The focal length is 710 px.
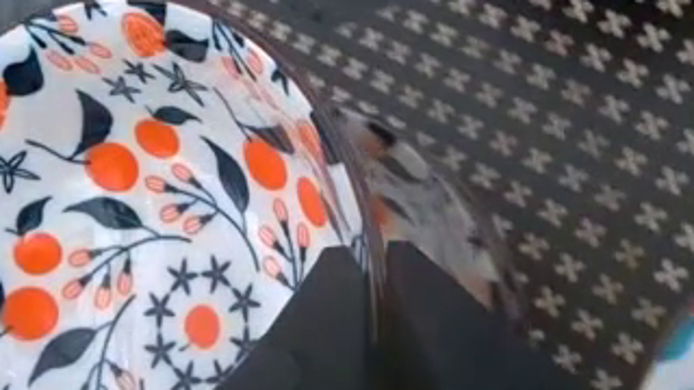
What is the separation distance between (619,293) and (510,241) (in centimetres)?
3.2

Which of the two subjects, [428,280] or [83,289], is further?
[83,289]

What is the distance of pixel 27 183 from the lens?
15.6 centimetres

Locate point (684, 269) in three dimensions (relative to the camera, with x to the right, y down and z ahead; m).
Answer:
(0.088, 0.019, 0.191)

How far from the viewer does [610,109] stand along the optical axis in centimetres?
20.3

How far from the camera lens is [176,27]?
0.128m

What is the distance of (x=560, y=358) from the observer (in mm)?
200

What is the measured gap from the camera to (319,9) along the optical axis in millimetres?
246

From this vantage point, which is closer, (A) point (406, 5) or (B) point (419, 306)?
(B) point (419, 306)

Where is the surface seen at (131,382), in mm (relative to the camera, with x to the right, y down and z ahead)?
(-48, 42, 155)

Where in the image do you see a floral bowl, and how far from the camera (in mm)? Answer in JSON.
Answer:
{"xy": [96, 206], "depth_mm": 160}

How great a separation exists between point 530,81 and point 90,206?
0.433ft

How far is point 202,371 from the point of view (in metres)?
0.152

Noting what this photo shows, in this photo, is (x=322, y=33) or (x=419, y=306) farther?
(x=322, y=33)

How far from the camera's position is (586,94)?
20.6cm

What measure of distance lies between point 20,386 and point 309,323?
0.110 meters

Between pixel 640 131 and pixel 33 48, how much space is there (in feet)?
0.521

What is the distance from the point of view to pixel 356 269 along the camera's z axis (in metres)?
0.095
